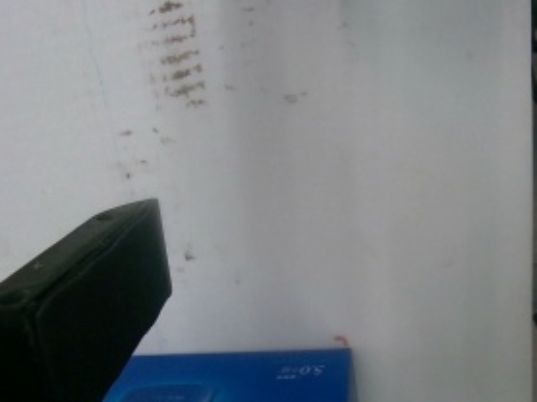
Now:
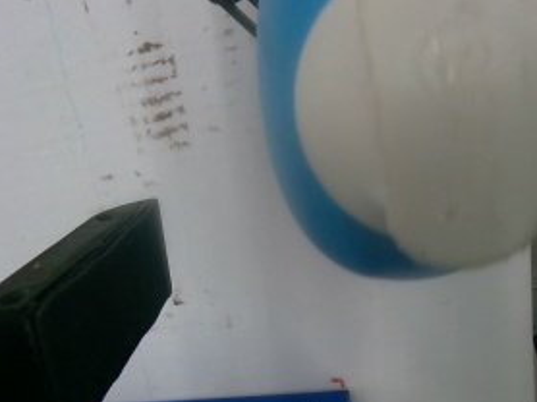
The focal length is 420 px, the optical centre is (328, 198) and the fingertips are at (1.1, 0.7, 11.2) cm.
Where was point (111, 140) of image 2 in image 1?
[130, 96]
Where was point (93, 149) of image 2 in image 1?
[113, 105]
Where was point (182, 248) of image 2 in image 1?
[195, 204]
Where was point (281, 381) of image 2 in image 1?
[284, 336]
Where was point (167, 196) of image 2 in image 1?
[182, 153]
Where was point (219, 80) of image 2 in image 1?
[236, 40]
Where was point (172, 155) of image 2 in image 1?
[189, 113]
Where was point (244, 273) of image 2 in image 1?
[253, 231]
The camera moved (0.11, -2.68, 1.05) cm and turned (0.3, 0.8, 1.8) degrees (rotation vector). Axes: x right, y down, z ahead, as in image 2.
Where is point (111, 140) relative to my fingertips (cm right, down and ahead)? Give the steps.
In image 1: (130, 96)
Lens distortion: small
With the camera's turn undone = (130, 96) rotated by (-0.3, -0.8, -1.8) degrees = (120, 104)
Disparity in y = 104 - 140 = -36 px
Pixels from centre = 104 - 198 = -94 px
Depth = (focal length × move down - pixels from centre × move ahead) / disparity = (420 × (-2.68) - (-94) × 1.05) / (-36) = (-1125.6 - (-98.7)) / (-36) = -1026.9 / (-36) = 28.5 cm
Right of the camera = (x - centre x) × depth / focal length = (111 - 328) × 28.5 / 420 = -14.7 cm
Down from the camera = (y - centre y) × depth / focal length = (140 - 198) × 28.5 / 420 = -3.9 cm
Offset = (right, down, depth) - fingertips = (-14.7, -3.9, 28.5) - (1.1, 0.7, 11.2) = (-15.8, -4.6, 17.3) cm
Would closing now pinch that exact spot? no
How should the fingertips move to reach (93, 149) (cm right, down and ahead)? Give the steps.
In image 1: (113, 105)
Lens distortion: small
With the camera's turn undone = (113, 105) rotated by (-0.3, -0.8, -1.8) degrees = (103, 114)
Disparity in y = 114 - 149 = -35 px
Pixels from centre = 114 - 198 = -84 px
Depth = (focal length × move down - pixels from centre × move ahead) / disparity = (420 × (-2.68) - (-84) × 1.05) / (-35) = (-1125.6 - (-88.2)) / (-35) = -1037.4 / (-35) = 29.6 cm
Right of the camera ≈ -16.7 cm
Down from the camera ≈ -3.5 cm
Offset = (right, down, depth) - fingertips = (-16.7, -3.5, 29.6) - (1.1, 0.7, 11.2) = (-17.8, -4.2, 18.4) cm
Would closing now pinch that exact spot? no
